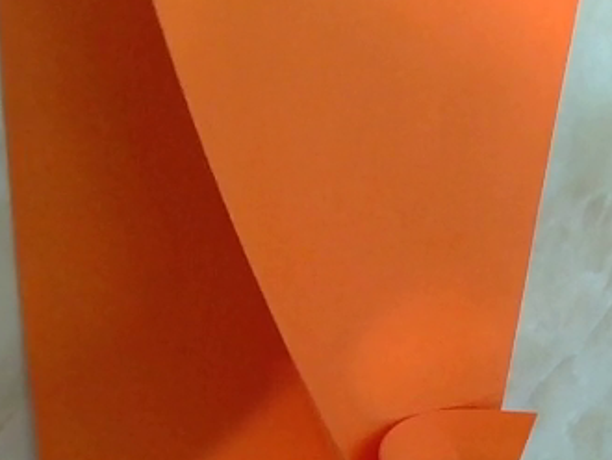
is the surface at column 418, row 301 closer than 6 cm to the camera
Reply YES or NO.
NO
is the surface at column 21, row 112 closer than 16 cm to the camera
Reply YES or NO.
YES
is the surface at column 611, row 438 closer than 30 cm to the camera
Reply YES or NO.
YES
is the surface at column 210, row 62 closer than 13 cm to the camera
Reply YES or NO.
YES
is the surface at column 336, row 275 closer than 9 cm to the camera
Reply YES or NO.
NO
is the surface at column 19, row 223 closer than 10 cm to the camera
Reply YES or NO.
YES
